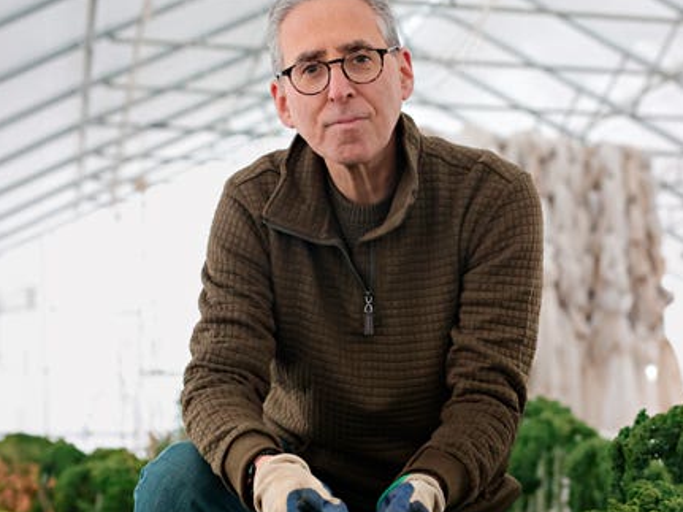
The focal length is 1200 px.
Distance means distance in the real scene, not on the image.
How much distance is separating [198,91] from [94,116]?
1.07 meters

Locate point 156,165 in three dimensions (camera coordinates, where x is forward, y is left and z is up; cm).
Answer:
(1109, 171, 83)

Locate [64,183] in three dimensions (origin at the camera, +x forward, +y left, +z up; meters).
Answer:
(10.22, 2.35, 0.62)

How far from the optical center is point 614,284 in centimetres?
660

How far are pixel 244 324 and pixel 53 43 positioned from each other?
18.0 feet

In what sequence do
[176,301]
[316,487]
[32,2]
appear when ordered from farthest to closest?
1. [176,301]
2. [32,2]
3. [316,487]

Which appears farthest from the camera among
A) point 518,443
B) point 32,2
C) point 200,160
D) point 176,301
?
point 200,160

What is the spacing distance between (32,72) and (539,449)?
5.00 m

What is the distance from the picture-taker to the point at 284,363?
179 centimetres

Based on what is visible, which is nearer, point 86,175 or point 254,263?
point 254,263

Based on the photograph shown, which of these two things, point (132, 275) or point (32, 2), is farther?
point (132, 275)

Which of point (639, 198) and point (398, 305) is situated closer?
point (398, 305)

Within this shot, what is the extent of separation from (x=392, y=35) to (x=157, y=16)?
19.1 ft

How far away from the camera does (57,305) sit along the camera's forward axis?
10477mm

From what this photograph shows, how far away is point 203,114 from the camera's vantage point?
10142 millimetres

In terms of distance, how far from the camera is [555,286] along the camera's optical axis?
642 centimetres

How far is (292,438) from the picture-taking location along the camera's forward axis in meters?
1.82

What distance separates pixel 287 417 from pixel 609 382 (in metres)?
4.94

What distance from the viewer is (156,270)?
31.1ft

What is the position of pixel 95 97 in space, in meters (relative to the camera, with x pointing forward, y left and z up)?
(8.20, 1.67, 1.08)

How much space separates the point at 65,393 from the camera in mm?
9248

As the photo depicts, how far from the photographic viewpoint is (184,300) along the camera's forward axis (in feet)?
29.4

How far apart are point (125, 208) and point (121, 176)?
1.01ft
